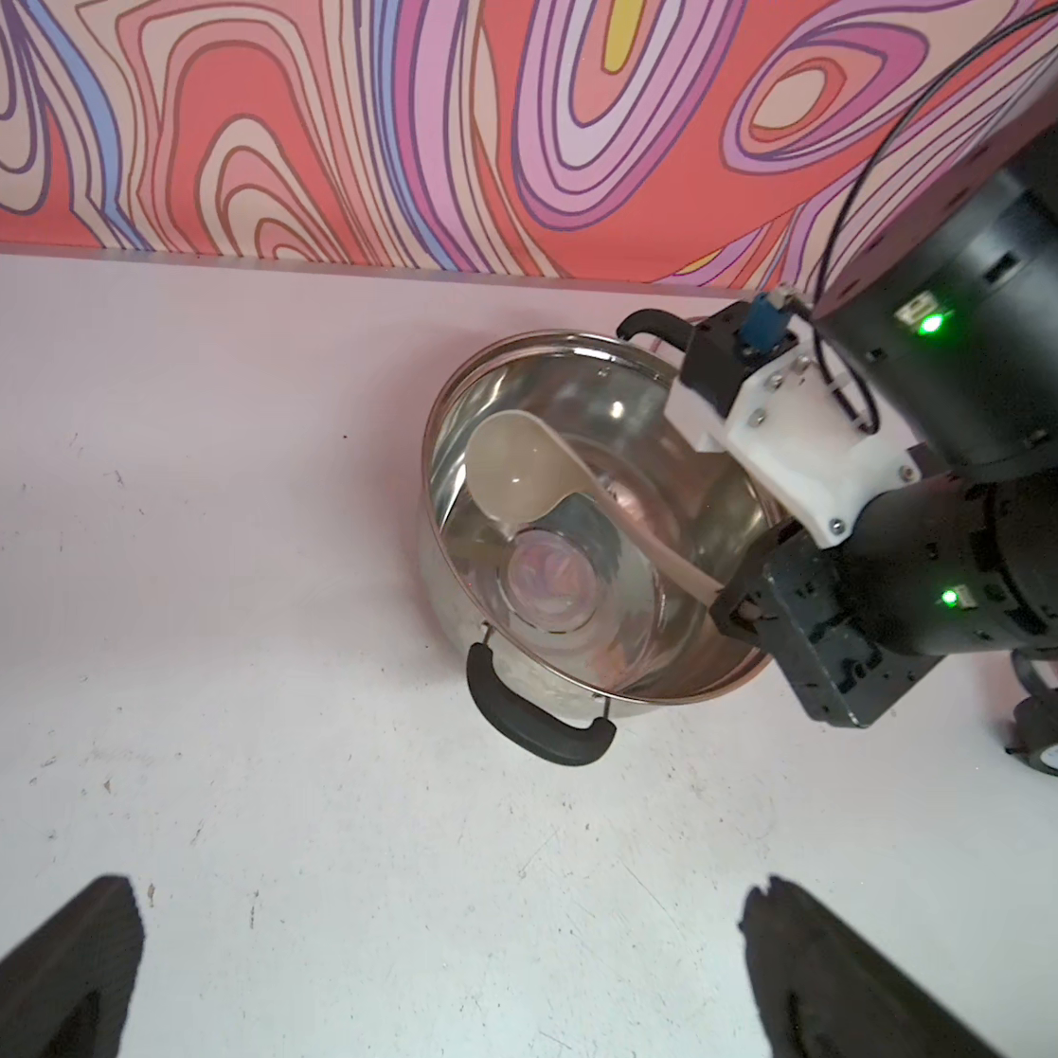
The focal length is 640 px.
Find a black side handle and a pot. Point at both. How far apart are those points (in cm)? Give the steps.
Black side handle: at (564, 744), depth ≈ 31.6 cm
Pot: at (596, 625), depth ≈ 49.4 cm
Difference in the image plane ≈ 6.9 cm
Depth difference = 49.4 - 31.6 = 17.8 cm
Total distance = √(difference in the image plane² + depth difference²) = √(6.9² + 17.8²) = 19.1 cm
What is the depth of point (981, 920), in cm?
46.2
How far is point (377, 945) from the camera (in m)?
0.37
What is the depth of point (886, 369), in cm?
15.8
